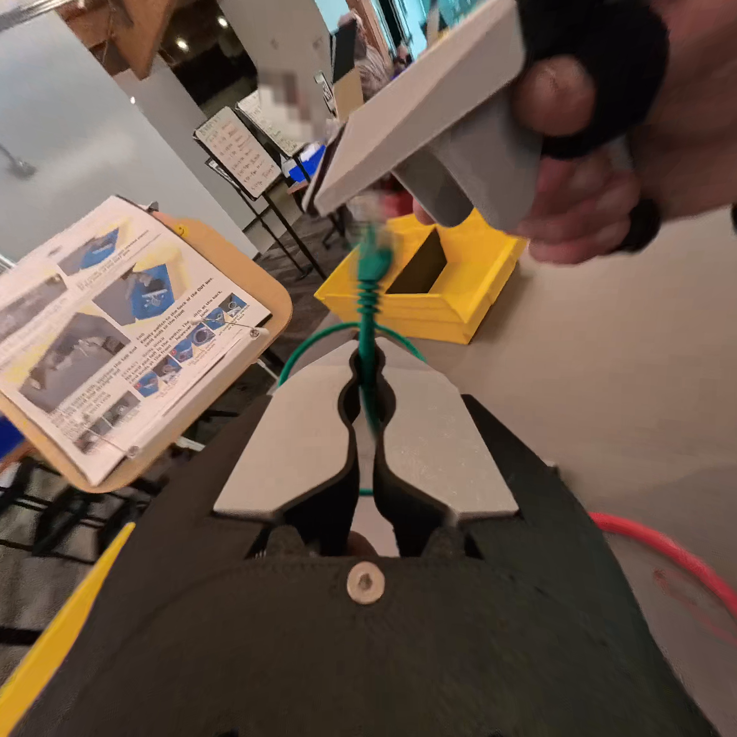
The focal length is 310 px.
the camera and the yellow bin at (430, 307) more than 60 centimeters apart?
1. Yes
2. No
2

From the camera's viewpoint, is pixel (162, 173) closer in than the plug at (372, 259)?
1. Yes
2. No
2

